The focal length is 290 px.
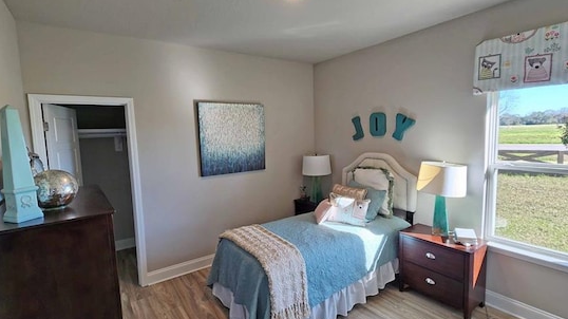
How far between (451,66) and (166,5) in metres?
2.40

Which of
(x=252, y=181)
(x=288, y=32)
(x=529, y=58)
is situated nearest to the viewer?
(x=529, y=58)

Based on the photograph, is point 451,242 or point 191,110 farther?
point 191,110

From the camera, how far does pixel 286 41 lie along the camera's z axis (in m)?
3.01

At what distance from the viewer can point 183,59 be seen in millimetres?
3037

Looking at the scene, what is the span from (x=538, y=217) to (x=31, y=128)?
4056 millimetres

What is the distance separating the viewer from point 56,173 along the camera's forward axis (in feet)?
4.55

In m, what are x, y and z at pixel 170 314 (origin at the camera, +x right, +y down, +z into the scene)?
(-0.97, 1.32, 2.49)

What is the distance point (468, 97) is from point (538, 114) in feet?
1.62

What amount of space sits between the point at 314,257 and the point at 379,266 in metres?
0.79

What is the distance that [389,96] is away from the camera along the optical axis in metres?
3.13

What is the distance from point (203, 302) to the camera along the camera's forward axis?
264cm

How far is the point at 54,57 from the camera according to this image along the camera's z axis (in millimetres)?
2423

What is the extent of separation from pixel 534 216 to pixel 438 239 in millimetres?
709

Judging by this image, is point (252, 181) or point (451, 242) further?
point (252, 181)

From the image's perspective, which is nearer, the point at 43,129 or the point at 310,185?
the point at 43,129

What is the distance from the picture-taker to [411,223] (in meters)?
3.00

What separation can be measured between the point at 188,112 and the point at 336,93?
1841mm

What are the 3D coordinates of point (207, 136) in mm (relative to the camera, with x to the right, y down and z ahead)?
(-841, -249, 3206)

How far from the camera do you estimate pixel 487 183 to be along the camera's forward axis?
96.7 inches

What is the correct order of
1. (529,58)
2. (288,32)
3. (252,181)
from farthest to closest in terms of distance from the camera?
(252,181)
(288,32)
(529,58)

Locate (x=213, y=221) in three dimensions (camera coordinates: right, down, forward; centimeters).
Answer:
(-81, 71, 337)

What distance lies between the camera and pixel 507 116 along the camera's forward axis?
2352 mm
